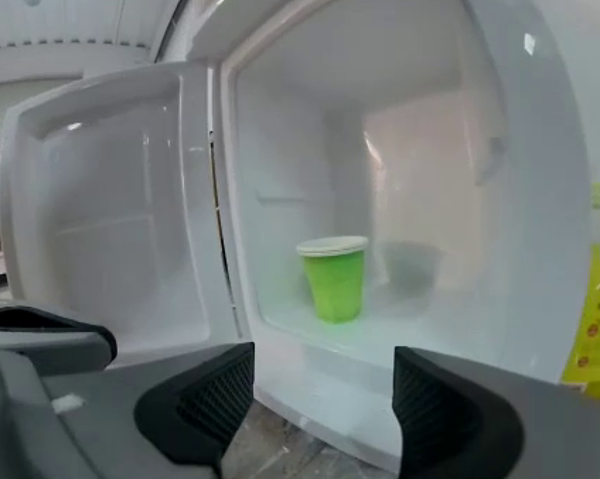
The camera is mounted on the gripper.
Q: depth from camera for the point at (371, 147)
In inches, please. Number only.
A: 10.5
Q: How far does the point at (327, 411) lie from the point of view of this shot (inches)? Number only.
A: 4.8
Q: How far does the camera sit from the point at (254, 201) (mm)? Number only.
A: 236
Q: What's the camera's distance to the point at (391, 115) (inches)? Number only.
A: 9.4
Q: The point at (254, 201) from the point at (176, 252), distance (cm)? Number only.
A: 11.0
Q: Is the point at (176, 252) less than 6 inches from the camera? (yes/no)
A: no
